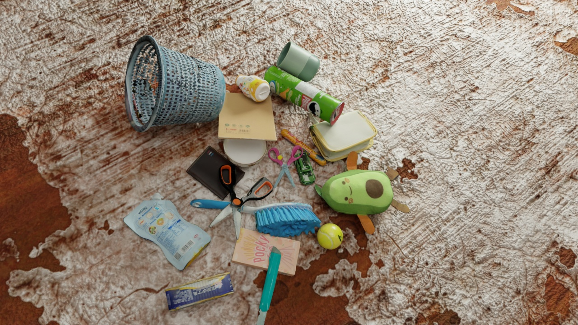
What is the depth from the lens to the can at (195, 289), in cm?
93.2
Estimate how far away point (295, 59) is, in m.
1.17
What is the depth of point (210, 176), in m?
1.06
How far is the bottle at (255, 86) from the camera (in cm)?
115.3
